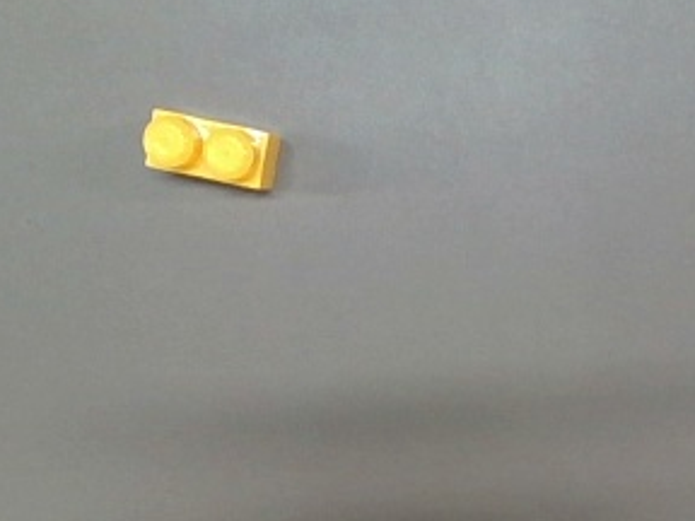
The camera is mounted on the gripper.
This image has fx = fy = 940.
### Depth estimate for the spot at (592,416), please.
About 0.543 m

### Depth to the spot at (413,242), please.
About 0.547 m

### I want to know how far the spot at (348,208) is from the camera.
About 0.550 m

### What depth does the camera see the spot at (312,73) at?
About 0.547 m

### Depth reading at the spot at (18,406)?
About 0.581 m

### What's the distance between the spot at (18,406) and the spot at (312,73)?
About 0.265 m

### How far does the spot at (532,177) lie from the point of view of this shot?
About 0.537 m

